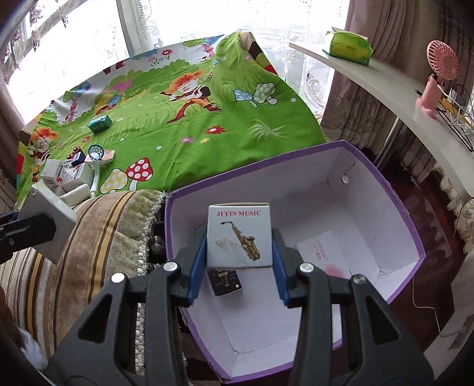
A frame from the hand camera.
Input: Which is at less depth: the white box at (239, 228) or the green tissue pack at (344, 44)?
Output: the white box
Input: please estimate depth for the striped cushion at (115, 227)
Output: 15.2 centimetres
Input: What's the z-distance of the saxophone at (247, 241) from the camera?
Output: 10.5 centimetres
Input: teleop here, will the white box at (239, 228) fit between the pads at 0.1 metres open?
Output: yes
